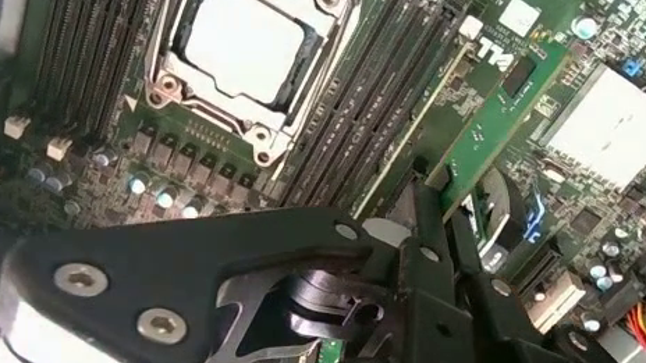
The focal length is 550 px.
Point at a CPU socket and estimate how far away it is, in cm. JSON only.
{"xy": [254, 28], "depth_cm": 23.2}
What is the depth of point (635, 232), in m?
0.280
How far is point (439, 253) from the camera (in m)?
0.131
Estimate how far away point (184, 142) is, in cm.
26.9
